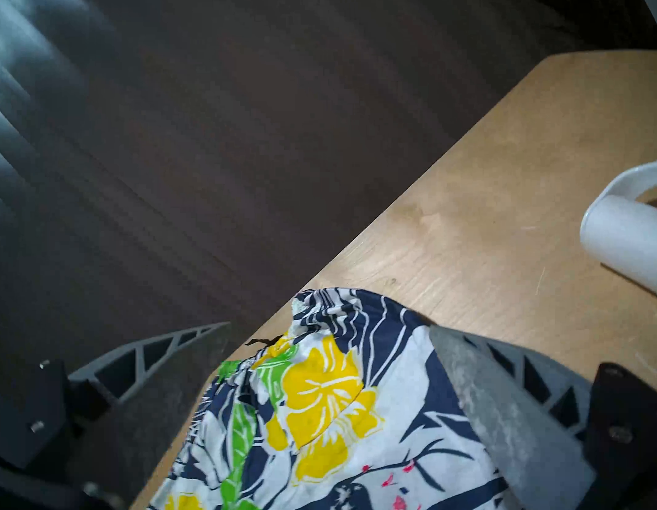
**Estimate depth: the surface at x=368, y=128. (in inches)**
40.4 in

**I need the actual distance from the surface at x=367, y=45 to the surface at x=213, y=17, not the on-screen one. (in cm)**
52.8 cm

